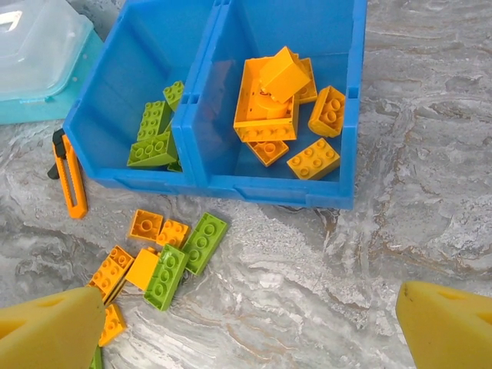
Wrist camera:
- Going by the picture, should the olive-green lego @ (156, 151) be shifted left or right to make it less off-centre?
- right
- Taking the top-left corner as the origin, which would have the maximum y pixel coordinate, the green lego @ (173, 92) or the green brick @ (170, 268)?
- the green brick
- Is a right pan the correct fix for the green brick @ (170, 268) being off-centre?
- no
